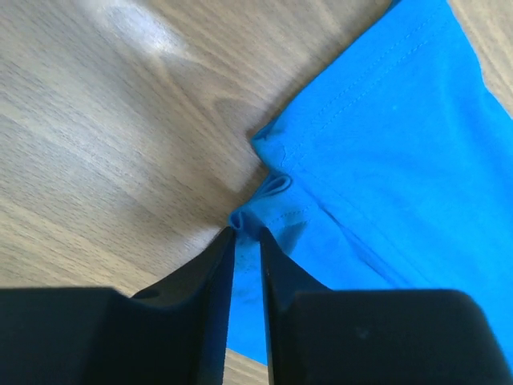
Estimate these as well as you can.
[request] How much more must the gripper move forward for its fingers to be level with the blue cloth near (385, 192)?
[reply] 25mm.
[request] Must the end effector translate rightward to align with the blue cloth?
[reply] Yes.
